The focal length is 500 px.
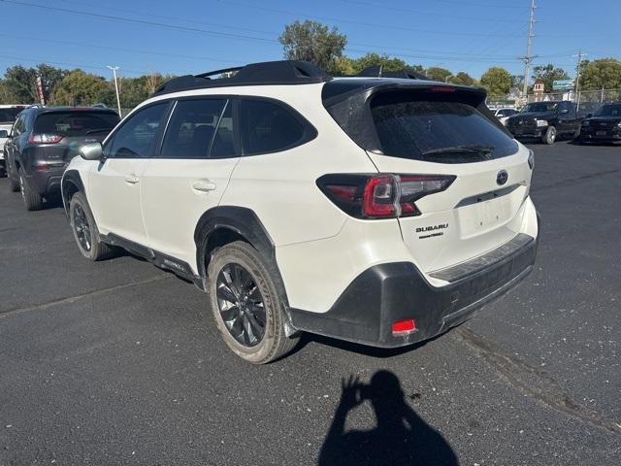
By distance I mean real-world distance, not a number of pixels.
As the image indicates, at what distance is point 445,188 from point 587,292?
2.64m

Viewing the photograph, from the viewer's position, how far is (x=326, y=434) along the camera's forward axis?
8.66ft

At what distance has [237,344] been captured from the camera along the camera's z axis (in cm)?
340

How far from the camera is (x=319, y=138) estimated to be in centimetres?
273

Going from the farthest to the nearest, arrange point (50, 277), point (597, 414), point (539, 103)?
point (539, 103) > point (50, 277) > point (597, 414)

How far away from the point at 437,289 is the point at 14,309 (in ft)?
12.4

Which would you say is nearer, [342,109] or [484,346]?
[342,109]

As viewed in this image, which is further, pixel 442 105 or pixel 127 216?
pixel 127 216

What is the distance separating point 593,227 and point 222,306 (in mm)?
5518

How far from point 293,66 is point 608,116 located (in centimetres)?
2008

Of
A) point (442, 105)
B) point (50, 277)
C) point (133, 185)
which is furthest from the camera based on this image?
point (50, 277)

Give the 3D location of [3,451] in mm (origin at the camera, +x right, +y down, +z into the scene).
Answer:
(-1570, 1119, 2541)

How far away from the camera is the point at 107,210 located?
4816 millimetres

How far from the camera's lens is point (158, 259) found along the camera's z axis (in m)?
4.12

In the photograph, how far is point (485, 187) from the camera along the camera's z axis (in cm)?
291

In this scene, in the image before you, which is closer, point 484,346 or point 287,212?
point 287,212

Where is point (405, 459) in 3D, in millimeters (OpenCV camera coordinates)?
(463, 1109, 2434)

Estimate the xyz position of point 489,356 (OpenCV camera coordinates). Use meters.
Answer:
(1.21, 0.84, 3.37)

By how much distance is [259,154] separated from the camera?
305 centimetres

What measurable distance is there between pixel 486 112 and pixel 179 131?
232 centimetres

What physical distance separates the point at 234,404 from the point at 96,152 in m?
3.01

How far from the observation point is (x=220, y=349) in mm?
3582

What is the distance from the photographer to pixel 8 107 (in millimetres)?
14805
